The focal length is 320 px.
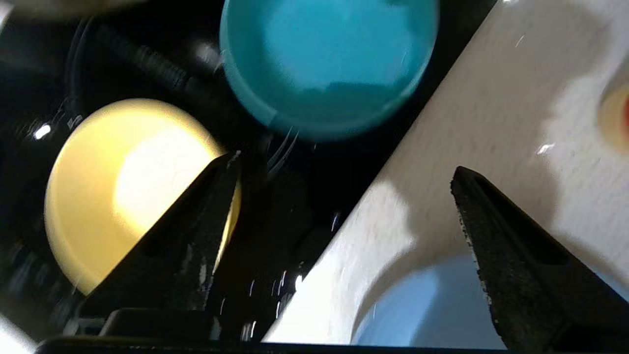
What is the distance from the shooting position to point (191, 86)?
9.16 inches

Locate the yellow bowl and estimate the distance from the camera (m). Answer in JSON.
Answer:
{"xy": [123, 186], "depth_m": 0.231}

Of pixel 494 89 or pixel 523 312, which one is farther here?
pixel 494 89

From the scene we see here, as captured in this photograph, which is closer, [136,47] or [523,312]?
[523,312]

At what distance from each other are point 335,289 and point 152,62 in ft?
0.697

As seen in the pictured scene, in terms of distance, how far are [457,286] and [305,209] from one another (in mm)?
110

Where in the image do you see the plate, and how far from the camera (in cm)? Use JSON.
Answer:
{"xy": [423, 304], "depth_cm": 20.7}

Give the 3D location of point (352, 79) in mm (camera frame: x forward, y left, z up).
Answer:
(210, -24, 67)

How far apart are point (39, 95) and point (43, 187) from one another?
0.071m

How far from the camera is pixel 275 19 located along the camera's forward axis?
0.210 metres

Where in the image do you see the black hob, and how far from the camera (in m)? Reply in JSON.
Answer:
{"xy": [305, 216], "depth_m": 0.221}

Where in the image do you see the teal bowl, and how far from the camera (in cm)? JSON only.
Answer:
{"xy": [329, 64], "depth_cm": 21.2}

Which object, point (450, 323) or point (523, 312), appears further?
point (450, 323)

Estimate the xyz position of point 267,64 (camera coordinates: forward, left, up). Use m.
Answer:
(0.209, 0.032, 0.077)

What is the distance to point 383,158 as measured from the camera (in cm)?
22.3

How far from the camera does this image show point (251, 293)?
226 millimetres

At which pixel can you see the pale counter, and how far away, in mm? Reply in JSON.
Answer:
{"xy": [491, 123], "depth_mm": 208}

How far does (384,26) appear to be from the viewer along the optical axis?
8.17 inches

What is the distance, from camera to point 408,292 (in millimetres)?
209

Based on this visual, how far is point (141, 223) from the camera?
231 mm

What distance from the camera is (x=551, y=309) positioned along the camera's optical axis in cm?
6.5

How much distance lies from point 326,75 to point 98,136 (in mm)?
162
